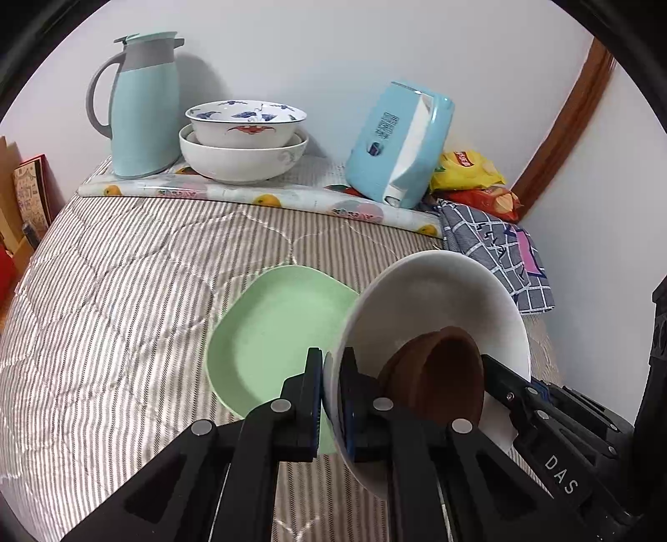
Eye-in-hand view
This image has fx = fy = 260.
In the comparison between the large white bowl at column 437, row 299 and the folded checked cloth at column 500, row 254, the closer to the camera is the large white bowl.
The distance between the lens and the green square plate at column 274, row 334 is 0.22 metres.
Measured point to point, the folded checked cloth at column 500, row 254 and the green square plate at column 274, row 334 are 0.39 metres apart.
